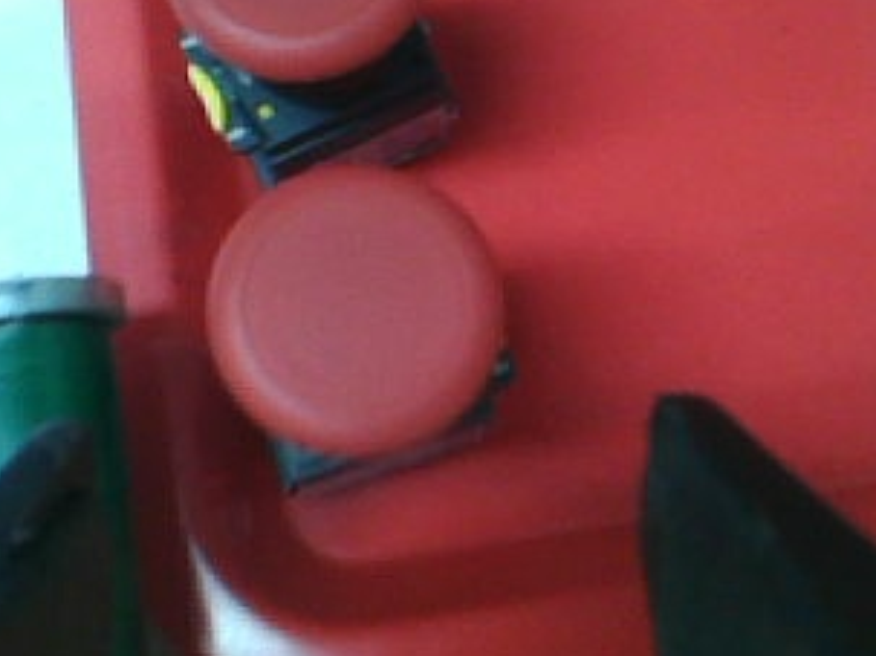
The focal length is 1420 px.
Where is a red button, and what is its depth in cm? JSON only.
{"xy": [354, 287], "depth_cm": 18.6}
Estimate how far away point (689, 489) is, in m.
0.100
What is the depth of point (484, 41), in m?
0.274
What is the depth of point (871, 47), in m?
0.270
